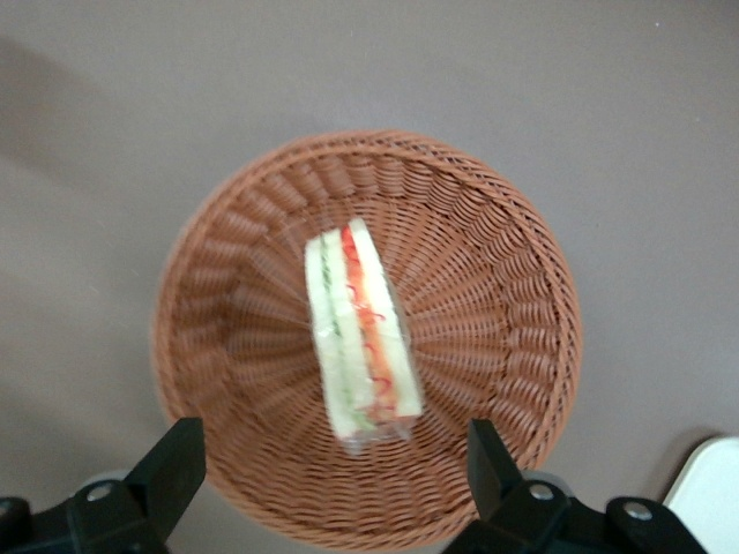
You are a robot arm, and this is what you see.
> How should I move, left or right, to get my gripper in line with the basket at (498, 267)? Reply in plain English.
For alignment with the basket at (498, 267), the direction of travel is right.
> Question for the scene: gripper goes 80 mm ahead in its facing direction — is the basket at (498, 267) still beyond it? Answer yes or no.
yes
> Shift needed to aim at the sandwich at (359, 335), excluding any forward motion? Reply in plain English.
In its own frame, the gripper should go toward the sandwich at (359, 335) by 6 mm right and 10 mm up.
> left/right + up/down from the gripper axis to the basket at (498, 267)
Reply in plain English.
The sideways and vertical offset from the gripper's axis to the basket at (498, 267) is 108 mm right and 35 mm up.
